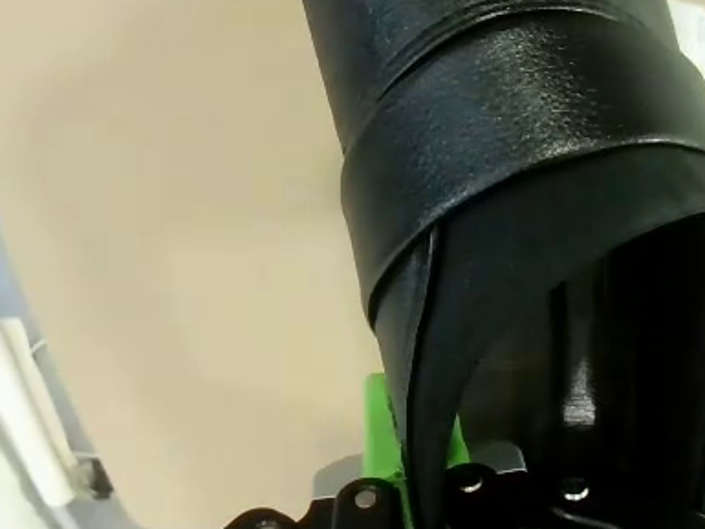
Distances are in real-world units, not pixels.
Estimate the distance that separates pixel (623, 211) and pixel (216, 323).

405 millimeters.

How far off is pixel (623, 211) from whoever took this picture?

87 millimeters.

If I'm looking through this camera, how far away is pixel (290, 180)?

412 millimeters.

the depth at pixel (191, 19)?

357 millimeters.

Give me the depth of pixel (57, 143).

391 millimeters.

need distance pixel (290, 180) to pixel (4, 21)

207 millimeters.

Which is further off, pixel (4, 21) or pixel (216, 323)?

Pixel (216, 323).

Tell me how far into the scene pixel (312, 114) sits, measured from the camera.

391 millimeters.

